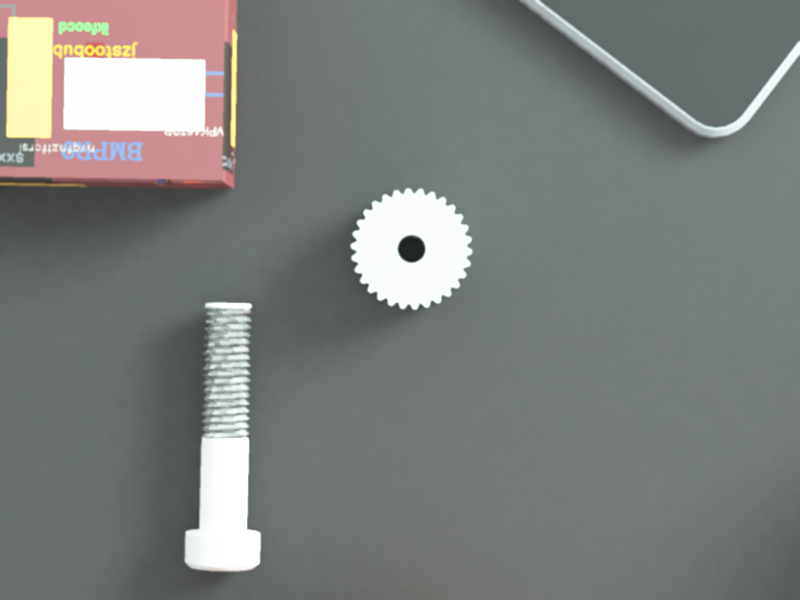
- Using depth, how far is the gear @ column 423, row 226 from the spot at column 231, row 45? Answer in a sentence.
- The distance from the gear @ column 423, row 226 to the spot at column 231, row 45 is 6.6 centimeters.
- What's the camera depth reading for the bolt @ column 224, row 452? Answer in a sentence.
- The bolt @ column 224, row 452 is at a depth of 55.2 centimeters.
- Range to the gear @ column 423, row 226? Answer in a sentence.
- The estimated depth of the gear @ column 423, row 226 from the camera is 54.6 centimeters.
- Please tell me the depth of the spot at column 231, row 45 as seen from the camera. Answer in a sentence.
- The distance from the camera to the spot at column 231, row 45 is 55.1 centimeters.
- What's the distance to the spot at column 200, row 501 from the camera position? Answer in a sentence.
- The distance from the camera to the spot at column 200, row 501 is 55.7 centimeters.
